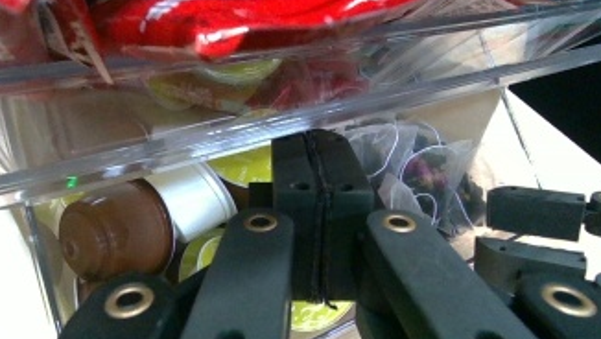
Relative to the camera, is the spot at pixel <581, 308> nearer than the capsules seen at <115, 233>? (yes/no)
Yes.
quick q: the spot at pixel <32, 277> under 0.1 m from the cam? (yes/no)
No.
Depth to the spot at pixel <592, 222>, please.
196 mm.
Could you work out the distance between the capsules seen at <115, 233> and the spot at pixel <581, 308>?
159 mm.
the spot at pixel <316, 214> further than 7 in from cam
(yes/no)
No.
